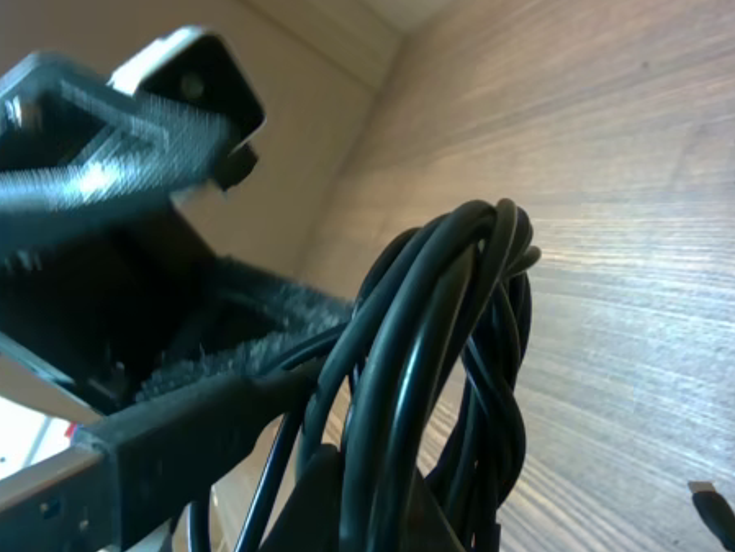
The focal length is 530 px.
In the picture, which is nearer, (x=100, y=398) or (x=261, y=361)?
(x=261, y=361)

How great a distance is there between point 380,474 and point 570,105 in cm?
41.7

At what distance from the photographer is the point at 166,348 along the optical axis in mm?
182

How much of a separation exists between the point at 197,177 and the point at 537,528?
0.912 feet

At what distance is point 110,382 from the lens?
16.8 cm

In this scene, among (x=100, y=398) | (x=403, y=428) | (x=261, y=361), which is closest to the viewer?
(x=403, y=428)

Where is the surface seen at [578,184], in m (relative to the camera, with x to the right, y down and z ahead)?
(0.152, -0.066, 0.381)

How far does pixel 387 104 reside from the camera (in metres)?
0.826

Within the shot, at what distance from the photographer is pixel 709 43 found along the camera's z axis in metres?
0.333

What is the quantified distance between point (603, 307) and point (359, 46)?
0.701 metres

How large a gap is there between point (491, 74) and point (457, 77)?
8.0 centimetres

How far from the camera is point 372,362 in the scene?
9.0 centimetres

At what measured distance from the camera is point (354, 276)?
0.656m

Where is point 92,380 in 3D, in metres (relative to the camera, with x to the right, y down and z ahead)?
(-0.085, 0.032, 0.163)

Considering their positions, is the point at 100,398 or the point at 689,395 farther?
the point at 689,395

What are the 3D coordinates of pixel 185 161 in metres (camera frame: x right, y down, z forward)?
(-0.036, -0.022, 0.104)

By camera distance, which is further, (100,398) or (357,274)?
(357,274)

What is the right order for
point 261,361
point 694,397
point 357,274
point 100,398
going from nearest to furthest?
point 261,361
point 100,398
point 694,397
point 357,274

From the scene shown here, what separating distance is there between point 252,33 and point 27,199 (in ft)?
2.613

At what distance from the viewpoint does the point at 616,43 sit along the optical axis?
1.355 feet

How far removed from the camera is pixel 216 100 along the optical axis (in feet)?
0.647

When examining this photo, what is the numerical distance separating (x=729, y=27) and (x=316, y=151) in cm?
62.1

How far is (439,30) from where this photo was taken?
0.769 metres
